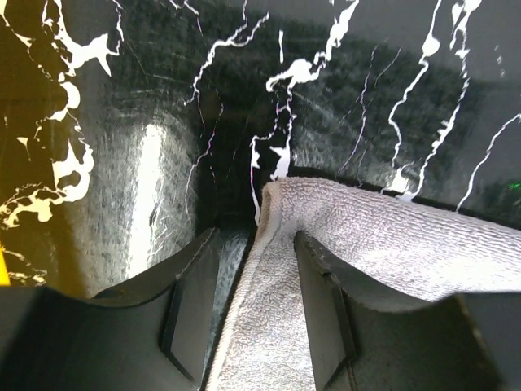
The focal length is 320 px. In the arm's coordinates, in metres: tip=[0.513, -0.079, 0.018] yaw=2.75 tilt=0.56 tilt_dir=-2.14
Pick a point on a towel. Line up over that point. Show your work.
Towel: at (429, 252)
Going straight down, the gripper lands at: (257, 236)
Gap right in the image ≈ 0.087 m
Gap up in the image ≈ -0.009 m
Image right, in the arm's axes = (cos(yaw), sin(yaw)) = (cos(2.75), sin(2.75)) = (-0.924, 0.382)
Image up, in the arm's axes = (-sin(yaw), cos(yaw)) = (-0.382, -0.924)
Move = gap right × image right + gap up × image up = 0.087 × (-0.924, 0.382) + (-0.009) × (-0.382, -0.924) = (-0.077, 0.042) m
Target = tip + move = (0.513, -0.079) + (-0.077, 0.042) = (0.436, -0.037) m
Distance to move = √((-0.077)² + 0.042²) = 0.088 m
Lined up to begin with (within 0.02 m)? 0.088 ≥ 0.02, so no
